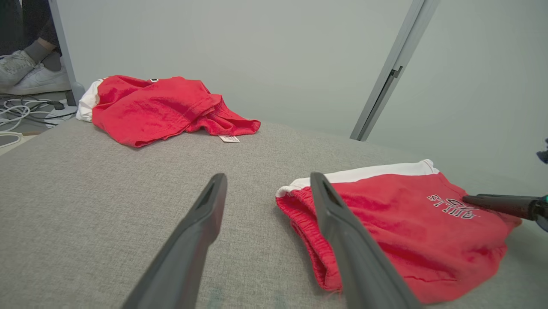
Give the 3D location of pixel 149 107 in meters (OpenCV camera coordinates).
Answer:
(-0.185, -0.084, 0.305)

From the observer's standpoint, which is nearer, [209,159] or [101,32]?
[209,159]

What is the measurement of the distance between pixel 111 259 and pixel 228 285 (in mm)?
95

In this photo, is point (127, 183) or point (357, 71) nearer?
point (127, 183)

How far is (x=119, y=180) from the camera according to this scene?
223mm

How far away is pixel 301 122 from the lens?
737mm

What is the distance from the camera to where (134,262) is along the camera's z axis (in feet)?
0.534

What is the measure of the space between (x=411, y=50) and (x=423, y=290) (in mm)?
676

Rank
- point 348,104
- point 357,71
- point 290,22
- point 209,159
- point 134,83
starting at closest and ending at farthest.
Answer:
point 209,159
point 134,83
point 290,22
point 357,71
point 348,104

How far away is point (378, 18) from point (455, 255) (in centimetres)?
61.5

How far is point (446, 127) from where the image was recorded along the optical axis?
72.7 cm

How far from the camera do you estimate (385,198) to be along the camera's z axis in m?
0.240

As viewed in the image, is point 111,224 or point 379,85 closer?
point 111,224

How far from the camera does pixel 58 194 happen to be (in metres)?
0.196

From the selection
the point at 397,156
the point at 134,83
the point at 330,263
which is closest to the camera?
the point at 330,263

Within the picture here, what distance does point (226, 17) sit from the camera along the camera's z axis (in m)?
0.570

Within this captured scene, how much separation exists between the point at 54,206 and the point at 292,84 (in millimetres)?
621

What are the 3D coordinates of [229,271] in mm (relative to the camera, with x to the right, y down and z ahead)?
(-37, 87, 172)

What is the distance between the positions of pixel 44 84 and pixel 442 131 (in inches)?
73.36

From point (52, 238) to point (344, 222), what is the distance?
23.1cm

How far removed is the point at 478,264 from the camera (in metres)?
0.193

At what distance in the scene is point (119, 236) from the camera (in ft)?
0.578

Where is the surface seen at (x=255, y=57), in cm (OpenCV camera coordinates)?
(-5.8, -32.2, 62.6)
